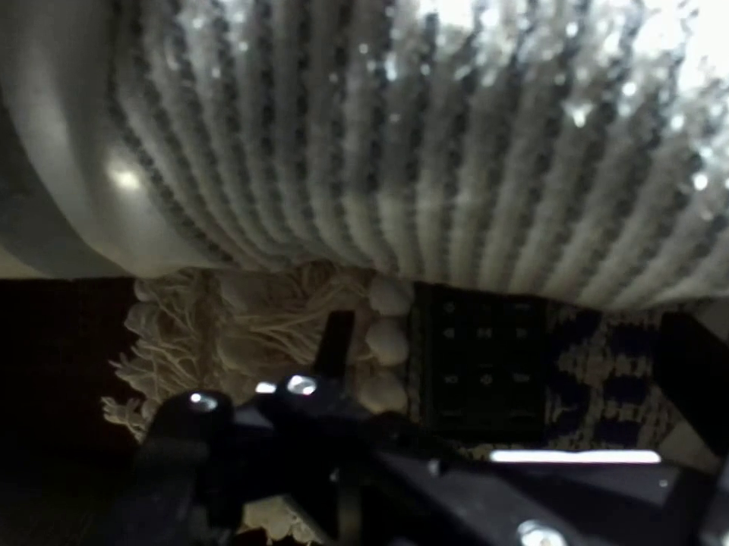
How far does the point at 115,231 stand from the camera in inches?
5.13

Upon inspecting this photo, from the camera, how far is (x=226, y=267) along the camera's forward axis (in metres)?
0.152

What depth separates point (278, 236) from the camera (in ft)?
0.413

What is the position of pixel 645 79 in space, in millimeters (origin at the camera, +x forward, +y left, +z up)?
(77, -40, 28)

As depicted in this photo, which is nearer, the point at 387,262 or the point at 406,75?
the point at 406,75

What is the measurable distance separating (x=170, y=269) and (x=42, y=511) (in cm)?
17.6

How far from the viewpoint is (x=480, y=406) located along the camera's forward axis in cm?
20.1

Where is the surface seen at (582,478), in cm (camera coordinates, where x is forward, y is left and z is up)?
(9.0, -3.6, -3.4)

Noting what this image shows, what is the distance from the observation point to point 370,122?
3.63 inches

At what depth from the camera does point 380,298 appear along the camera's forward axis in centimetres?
20.1

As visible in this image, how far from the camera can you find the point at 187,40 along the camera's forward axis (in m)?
0.094

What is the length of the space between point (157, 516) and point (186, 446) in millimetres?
16

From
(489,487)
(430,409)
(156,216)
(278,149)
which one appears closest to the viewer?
(489,487)

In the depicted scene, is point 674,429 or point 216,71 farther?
point 674,429

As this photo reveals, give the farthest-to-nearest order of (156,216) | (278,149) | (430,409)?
1. (430,409)
2. (156,216)
3. (278,149)

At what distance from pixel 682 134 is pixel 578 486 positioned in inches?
2.24

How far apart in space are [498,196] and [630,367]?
151 millimetres

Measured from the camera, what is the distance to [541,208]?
0.092 m

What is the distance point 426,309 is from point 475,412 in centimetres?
4.2

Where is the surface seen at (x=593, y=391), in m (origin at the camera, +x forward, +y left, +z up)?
(0.216, -0.091, -0.047)

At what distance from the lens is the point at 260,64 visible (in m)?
0.094

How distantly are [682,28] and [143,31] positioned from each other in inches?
3.30

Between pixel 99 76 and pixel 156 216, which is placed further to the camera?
pixel 156 216
